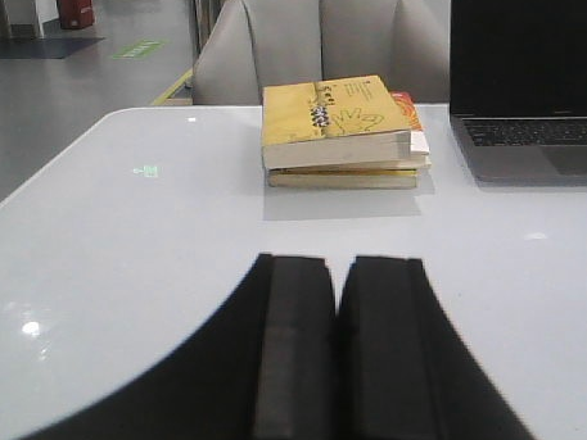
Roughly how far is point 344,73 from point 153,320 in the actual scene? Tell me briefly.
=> approx 85.9 cm
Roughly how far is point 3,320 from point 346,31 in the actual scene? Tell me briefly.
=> approx 90.0 cm
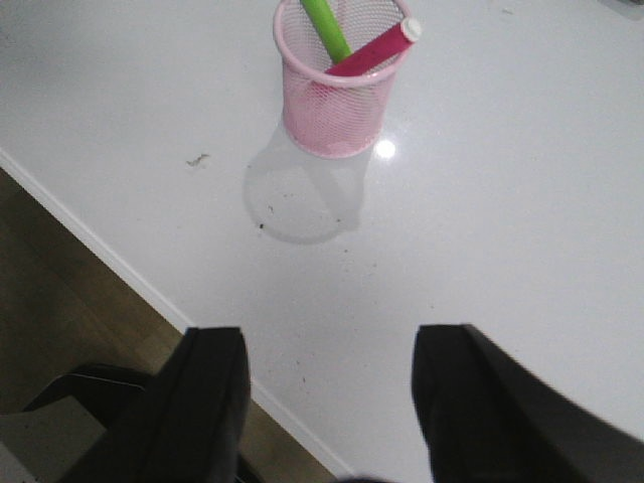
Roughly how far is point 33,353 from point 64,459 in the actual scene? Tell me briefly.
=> approx 43.4 cm
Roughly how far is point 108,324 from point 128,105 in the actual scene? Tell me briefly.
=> approx 86.9 cm
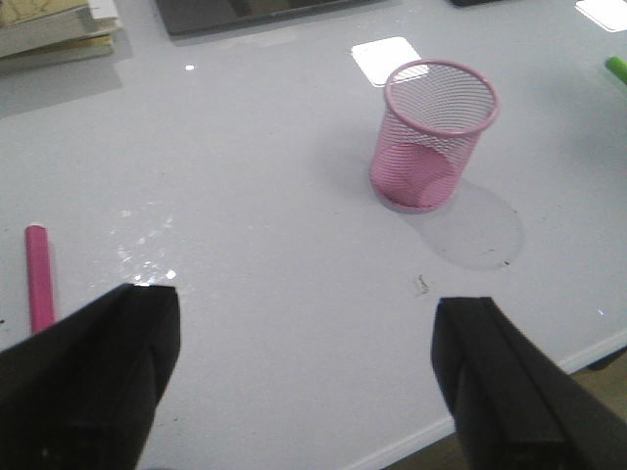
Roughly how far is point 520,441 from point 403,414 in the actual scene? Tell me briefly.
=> approx 28.1 cm
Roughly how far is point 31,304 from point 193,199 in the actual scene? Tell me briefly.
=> approx 14.7 cm
